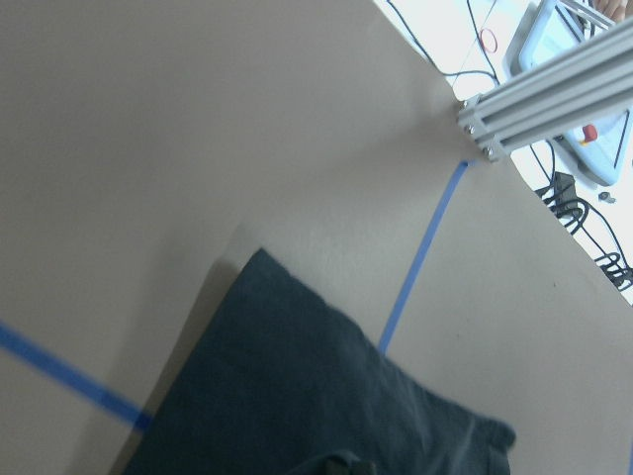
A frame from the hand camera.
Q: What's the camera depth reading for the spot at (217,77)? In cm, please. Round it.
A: 34 cm
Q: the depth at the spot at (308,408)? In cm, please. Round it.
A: 33 cm
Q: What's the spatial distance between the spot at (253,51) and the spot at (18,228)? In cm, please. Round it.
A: 21 cm
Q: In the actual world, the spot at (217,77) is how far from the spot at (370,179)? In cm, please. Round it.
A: 15 cm
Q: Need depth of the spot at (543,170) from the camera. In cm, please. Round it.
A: 73 cm
